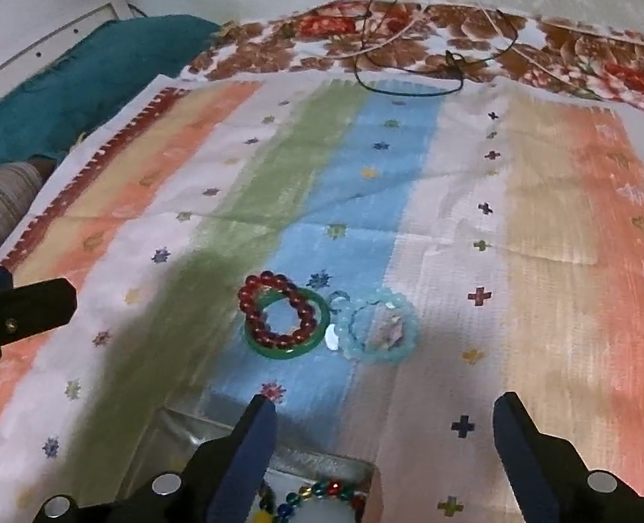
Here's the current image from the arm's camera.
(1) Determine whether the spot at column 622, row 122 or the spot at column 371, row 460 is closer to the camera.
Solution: the spot at column 371, row 460
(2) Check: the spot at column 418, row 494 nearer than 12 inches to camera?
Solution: yes
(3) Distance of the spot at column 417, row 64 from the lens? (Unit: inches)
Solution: around 28 inches
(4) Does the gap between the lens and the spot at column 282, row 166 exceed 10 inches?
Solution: yes
